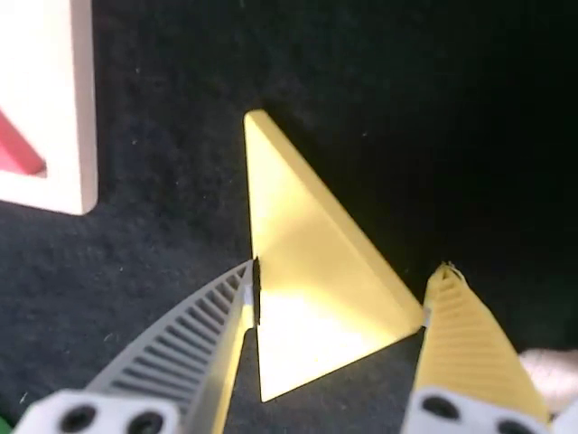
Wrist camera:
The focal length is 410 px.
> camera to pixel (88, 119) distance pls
12.5 centimeters.
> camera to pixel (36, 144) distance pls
13.0 centimeters.
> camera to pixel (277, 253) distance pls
12.4 centimeters.
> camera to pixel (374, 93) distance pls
10.6 centimeters.
